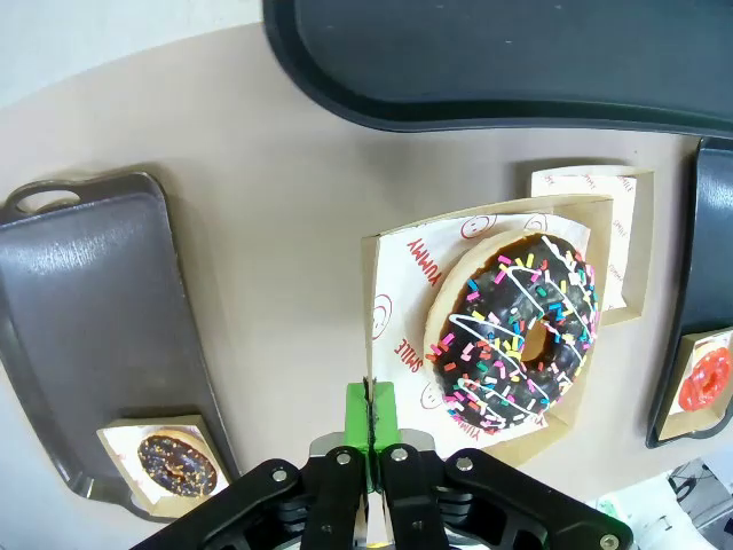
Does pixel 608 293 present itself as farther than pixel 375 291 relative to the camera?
Yes

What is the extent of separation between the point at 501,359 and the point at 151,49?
13.46 inches

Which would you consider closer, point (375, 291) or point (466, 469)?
point (466, 469)

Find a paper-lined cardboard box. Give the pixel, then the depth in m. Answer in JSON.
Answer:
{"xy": [395, 288], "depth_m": 0.149}

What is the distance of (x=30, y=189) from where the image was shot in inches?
10.94

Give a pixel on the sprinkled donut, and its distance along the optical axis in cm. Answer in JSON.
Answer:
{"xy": [517, 331], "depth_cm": 15.6}

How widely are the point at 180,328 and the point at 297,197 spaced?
0.163 m

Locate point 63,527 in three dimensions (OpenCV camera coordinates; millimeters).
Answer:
(-518, 423, 475)

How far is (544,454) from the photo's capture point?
428 millimetres

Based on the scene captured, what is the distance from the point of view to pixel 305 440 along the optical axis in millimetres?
403

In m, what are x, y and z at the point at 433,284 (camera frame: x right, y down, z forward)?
(0.025, 0.002, 0.154)

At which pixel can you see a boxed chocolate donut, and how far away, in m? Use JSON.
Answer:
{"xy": [175, 461], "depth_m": 0.366}

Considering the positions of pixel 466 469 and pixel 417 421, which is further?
pixel 417 421

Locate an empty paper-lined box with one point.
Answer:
[613, 206]

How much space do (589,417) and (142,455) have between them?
0.496 m

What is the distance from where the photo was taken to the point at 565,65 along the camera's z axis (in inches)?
11.43

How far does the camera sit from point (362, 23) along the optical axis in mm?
278

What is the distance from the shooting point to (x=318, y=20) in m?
0.276

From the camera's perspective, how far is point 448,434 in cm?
18.0

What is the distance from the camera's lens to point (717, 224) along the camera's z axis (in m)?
0.334

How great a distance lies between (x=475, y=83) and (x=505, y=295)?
0.217 metres
